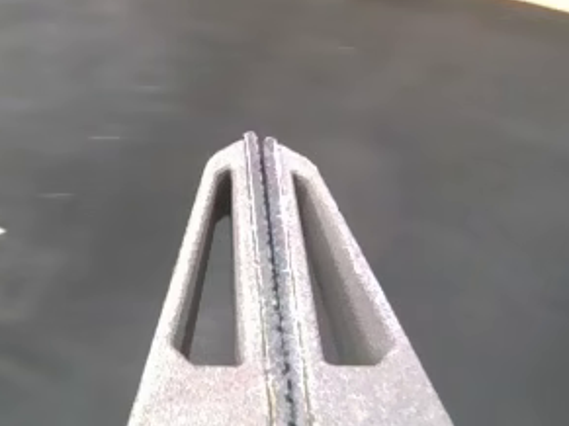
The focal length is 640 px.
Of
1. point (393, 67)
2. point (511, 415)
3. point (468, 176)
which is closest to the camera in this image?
point (511, 415)

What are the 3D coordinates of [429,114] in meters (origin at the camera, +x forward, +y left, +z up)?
(0.402, -0.087, 0.061)

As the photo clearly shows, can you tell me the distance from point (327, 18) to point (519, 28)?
0.124 metres

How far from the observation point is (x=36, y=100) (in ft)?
1.302

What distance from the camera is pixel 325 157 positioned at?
0.388 metres

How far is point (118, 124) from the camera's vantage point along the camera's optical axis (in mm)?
392

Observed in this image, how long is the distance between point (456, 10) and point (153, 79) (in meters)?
0.207

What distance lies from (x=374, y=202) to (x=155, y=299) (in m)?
0.138

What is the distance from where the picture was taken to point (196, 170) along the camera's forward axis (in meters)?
0.381

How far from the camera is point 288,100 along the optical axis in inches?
15.87

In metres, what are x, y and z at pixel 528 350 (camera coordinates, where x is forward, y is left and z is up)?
(0.348, -0.125, -0.071)

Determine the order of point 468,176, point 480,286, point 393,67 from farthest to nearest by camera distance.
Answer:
1. point 393,67
2. point 468,176
3. point 480,286

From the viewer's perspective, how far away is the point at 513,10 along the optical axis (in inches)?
17.16

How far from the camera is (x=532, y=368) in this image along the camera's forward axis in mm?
344

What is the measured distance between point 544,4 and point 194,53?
234 millimetres

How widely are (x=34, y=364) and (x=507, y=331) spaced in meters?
0.253

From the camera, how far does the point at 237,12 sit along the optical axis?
429 mm

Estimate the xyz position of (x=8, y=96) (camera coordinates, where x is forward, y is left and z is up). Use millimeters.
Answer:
(397, 182, 77)

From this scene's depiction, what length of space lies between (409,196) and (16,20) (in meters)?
0.290

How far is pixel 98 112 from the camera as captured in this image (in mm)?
395

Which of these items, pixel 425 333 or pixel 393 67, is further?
pixel 393 67

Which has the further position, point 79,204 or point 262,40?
point 262,40

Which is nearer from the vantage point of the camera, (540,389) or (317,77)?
(540,389)
